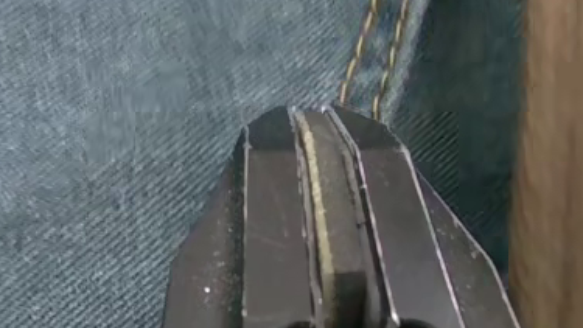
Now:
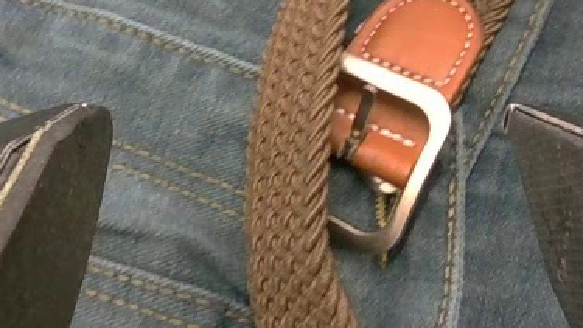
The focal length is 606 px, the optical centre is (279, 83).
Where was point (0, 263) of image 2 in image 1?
on the gripper
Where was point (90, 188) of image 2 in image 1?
on the gripper
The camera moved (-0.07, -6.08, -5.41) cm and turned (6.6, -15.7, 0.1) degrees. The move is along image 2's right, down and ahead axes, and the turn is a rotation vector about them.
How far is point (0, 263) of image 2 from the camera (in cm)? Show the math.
Match in image 1: it moves with the camera, so can't triangulate
Depth ≈ 6.1 cm
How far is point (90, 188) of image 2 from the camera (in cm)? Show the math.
Match in image 1: it moves with the camera, so can't triangulate
Depth ≈ 8.9 cm
